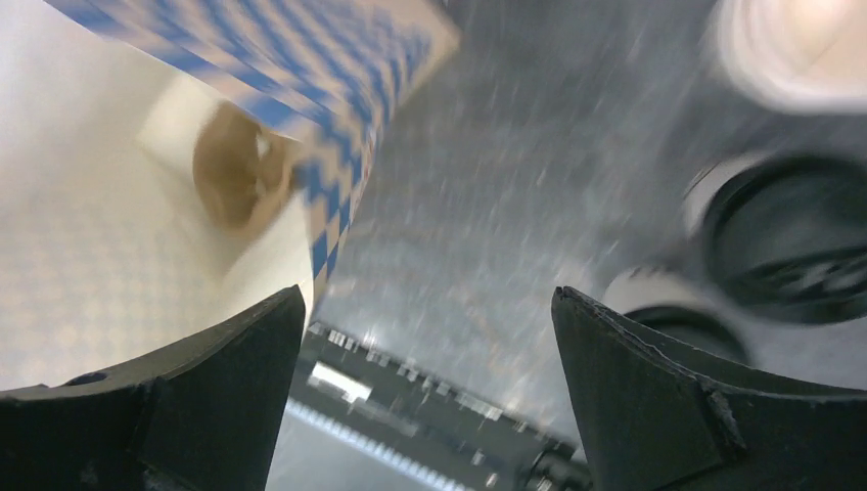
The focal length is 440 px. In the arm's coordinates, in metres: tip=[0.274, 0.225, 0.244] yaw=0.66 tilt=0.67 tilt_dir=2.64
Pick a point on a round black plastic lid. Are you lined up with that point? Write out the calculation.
Round black plastic lid: at (784, 230)
Going straight down, the gripper lands at: (515, 191)
Offset right in the picture ≈ 0.145 m
Offset up in the picture ≈ 0.005 m (as if seen from straight overhead; perspective puts the point's pixel below the landing spot)
Picture right, in the arm's axes = (cos(yaw), sin(yaw)) = (cos(0.66), sin(0.66)) = (0.790, 0.613)
Picture up, in the arm's axes = (-sin(yaw), cos(yaw)) = (-0.613, 0.790)
Move = offset right × picture right + offset up × picture up = 0.145 × (0.790, 0.613) + 0.005 × (-0.613, 0.790) = (0.111, 0.093) m
New position = tip + move = (0.274, 0.225) + (0.111, 0.093) = (0.385, 0.318) m
Length of the move = √(0.111² + 0.093²) = 0.145 m
Lined up (within 0.02 m)? 0.145 ≥ 0.02, so no
